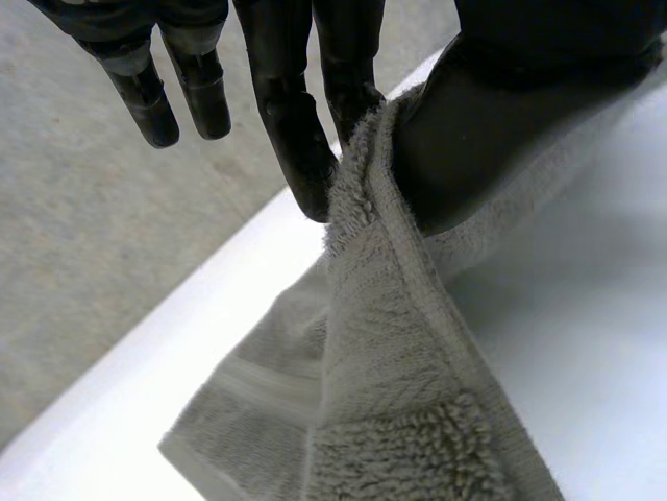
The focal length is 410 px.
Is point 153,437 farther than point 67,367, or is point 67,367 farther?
point 67,367

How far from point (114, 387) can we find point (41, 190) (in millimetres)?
319

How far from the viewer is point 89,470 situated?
44.4 cm

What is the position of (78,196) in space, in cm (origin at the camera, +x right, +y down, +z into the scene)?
(-40.7, -9.1, 64.5)

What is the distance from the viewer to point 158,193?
710 mm

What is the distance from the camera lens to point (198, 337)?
0.543 metres

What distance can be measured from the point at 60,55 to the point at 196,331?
1.529ft

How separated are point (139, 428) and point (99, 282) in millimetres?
318

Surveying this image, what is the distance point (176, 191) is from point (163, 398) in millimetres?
385

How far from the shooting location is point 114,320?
0.693 meters

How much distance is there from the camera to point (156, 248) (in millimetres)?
718

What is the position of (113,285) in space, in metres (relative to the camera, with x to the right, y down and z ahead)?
(-0.374, 0.053, 0.686)

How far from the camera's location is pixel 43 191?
619 mm

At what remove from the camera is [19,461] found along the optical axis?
0.559 m

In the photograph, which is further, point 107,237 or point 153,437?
point 107,237

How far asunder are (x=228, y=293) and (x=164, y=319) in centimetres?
14.9

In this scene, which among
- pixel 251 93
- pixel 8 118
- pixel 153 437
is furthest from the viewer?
pixel 251 93

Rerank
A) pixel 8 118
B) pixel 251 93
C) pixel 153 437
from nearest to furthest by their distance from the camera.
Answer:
pixel 153 437, pixel 8 118, pixel 251 93

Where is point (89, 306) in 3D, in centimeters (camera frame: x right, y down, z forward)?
(-40.5, 8.6, 67.0)

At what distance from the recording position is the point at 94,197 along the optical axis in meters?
0.657

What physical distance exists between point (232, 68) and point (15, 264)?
0.487m

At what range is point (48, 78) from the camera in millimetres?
607

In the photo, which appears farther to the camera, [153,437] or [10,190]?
[10,190]
